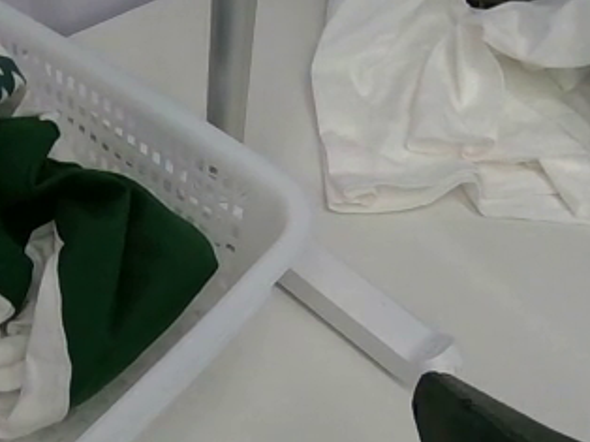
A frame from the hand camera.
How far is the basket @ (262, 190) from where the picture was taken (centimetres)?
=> 38.6 centimetres
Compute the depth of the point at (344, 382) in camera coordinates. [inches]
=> 16.7 inches
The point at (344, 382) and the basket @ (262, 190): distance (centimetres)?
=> 12.5 centimetres
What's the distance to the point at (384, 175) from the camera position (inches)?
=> 20.5 inches
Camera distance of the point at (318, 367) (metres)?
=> 0.430 metres
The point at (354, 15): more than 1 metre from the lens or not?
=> No
